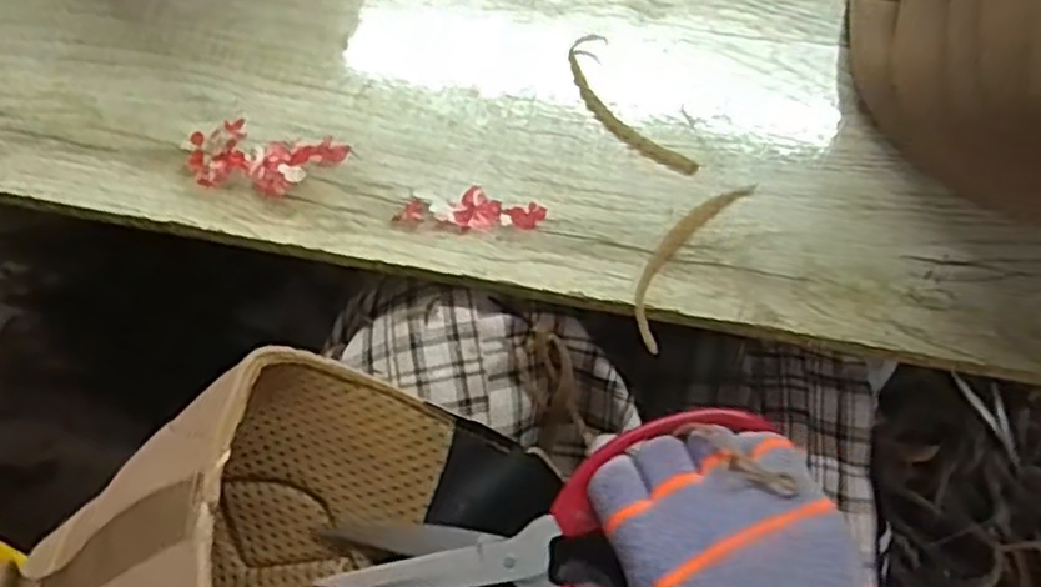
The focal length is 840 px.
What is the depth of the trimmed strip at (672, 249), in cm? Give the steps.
Edges: (749, 185), (649, 353)
Real size ≈ 8.7 cm
Size in the image = √((749 - 649)² + (353 - 185)²) = 196 px
Distance = focal length × real size / size in the image = 840 × 8.7 / 196 = 37.3 cm
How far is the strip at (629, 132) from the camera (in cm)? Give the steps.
Edges: (580, 37), (683, 174)
Real size ≈ 8.1 cm
Size in the image = √((683 - 580)² + (174 - 37)²) = 171 px
Distance = focal length × real size / size in the image = 840 × 8.1 / 171 = 39.8 cm
